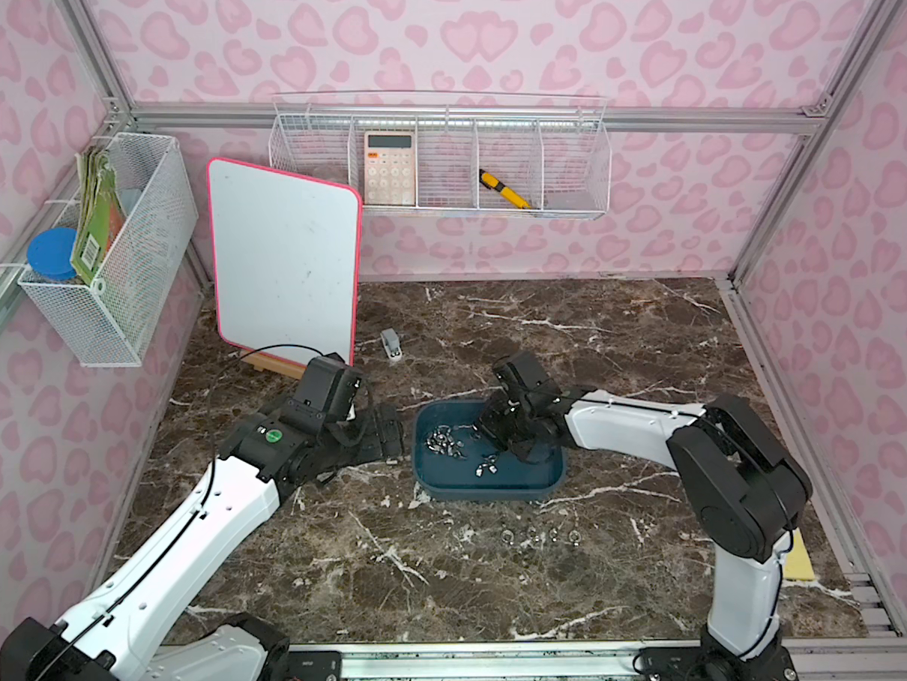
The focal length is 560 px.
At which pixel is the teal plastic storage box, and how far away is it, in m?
(453, 458), 0.957 m
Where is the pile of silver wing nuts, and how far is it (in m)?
(440, 440), 0.973 m
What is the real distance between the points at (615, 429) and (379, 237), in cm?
71.5
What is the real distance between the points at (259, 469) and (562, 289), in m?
0.849
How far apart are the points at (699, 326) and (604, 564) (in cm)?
54.6
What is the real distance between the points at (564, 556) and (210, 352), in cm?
76.2
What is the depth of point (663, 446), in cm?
57.0
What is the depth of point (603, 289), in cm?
121.2
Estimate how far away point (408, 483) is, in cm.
93.5
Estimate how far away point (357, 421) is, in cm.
70.8
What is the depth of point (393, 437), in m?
0.714
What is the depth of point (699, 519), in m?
0.546
